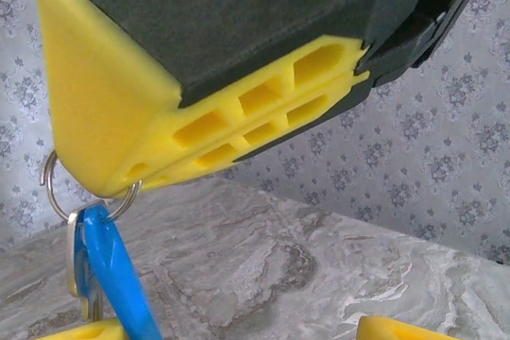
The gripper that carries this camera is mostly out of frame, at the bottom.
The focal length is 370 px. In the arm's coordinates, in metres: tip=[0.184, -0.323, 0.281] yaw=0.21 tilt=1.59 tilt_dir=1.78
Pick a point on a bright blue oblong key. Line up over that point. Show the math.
Bright blue oblong key: at (117, 287)
Spot straight below the gripper: (246, 337)
Gap right in the picture ~ -0.028 m
Gap up in the picture ~ -0.006 m, after correcting for the viewing angle (in raw pixels, the point is above the landing spot)
Picture right, in the arm's axes = (cos(yaw), sin(yaw)) = (cos(0.21), sin(0.21)) = (0.978, 0.208)
Picture up, in the arm's axes = (-sin(yaw), cos(yaw)) = (-0.208, 0.978)
Move = gap right * picture right + gap up * picture up = -0.028 * (0.978, 0.208) + (-0.006) * (-0.208, 0.978) = (-0.026, -0.012) m
Goal = tip + move = (0.184, -0.323) + (-0.026, -0.012) = (0.158, -0.335) m
Length of the move = sqrt((-0.026)**2 + (-0.012)**2) = 0.029 m
Lined up before the move (within 0.02 m)? 0.029 >= 0.02, so no
